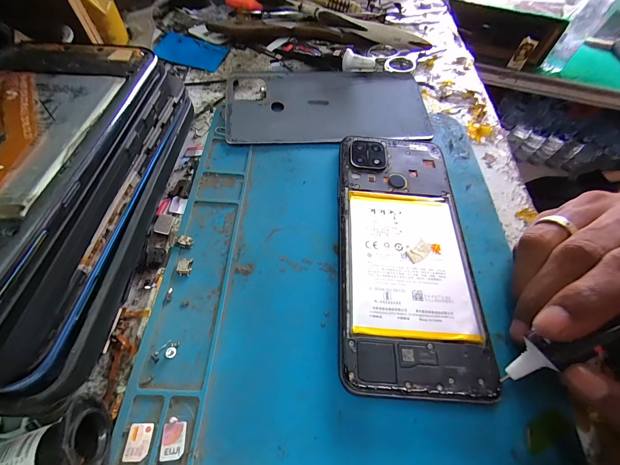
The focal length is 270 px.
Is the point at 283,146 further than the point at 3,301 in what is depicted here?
Yes

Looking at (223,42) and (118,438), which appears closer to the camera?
(118,438)

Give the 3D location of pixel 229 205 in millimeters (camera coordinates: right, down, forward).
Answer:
(-50, -17, 169)

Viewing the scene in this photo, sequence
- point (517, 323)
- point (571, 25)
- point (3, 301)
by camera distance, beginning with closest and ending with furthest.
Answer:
point (3, 301)
point (517, 323)
point (571, 25)

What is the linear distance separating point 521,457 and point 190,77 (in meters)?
0.323

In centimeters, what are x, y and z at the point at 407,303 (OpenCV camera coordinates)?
(5.0, 3.6, 13.7)

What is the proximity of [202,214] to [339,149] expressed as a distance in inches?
4.01

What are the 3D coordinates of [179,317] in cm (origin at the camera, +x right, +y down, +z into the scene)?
(-6.4, 4.2, 13.4)

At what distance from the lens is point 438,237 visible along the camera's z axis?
15.8 centimetres

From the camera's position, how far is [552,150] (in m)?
1.351

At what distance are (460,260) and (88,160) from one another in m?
0.178

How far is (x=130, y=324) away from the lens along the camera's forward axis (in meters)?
0.133

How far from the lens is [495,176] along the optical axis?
19.7cm

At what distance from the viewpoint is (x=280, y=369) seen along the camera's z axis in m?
0.128

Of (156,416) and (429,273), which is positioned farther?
(429,273)

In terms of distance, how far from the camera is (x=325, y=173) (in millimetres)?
187

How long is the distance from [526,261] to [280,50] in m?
0.260

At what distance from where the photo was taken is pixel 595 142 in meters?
1.267

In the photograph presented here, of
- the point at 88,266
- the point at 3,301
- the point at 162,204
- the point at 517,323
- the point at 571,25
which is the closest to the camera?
the point at 3,301

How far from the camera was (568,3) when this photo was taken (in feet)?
3.525

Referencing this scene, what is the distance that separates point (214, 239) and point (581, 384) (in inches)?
6.90

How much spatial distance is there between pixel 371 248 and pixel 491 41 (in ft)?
4.285

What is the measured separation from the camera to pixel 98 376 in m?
0.121
